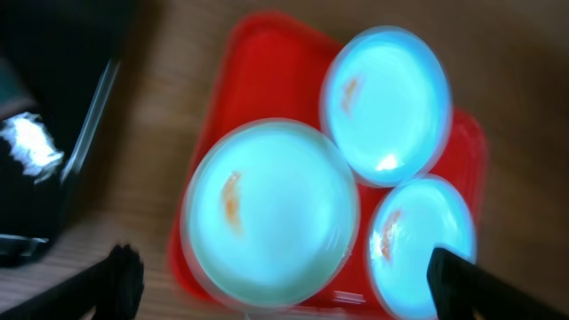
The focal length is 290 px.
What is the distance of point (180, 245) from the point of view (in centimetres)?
27.0

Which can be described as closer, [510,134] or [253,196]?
[253,196]

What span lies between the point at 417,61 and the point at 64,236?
1.354 ft

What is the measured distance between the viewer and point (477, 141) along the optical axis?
0.433m

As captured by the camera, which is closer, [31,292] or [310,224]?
[31,292]

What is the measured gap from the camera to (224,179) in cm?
28.7

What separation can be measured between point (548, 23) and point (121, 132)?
72.0cm

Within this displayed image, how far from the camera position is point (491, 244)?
17.51 inches

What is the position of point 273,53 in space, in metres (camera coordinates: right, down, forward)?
(-0.013, -0.117, 0.314)

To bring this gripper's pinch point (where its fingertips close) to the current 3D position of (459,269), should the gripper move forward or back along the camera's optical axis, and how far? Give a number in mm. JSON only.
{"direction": "back", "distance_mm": 17}

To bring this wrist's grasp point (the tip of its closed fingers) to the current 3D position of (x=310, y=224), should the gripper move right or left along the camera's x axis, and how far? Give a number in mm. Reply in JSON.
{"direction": "right", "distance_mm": 29}

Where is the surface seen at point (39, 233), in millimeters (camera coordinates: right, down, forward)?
(-197, 58, 229)

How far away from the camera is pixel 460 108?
429 mm

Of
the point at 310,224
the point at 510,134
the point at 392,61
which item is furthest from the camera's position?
the point at 510,134

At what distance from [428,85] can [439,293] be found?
13.44 inches

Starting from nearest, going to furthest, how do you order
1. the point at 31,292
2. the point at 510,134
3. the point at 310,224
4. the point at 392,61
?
the point at 31,292
the point at 310,224
the point at 392,61
the point at 510,134

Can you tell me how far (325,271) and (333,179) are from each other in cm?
10.2

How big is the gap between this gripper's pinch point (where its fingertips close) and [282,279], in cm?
22.5

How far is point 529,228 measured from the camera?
48.3cm

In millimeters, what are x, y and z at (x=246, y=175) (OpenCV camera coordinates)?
(-40, 15, 296)

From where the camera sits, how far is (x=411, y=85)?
36.8cm

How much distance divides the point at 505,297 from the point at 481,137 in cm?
44.5

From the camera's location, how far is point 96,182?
0.249 metres

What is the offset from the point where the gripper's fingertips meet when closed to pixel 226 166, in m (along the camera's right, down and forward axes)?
(-0.057, -0.028, 0.191)

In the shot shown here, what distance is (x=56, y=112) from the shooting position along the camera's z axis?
23.7 centimetres

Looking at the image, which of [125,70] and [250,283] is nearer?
[125,70]

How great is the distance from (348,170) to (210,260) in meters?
0.174
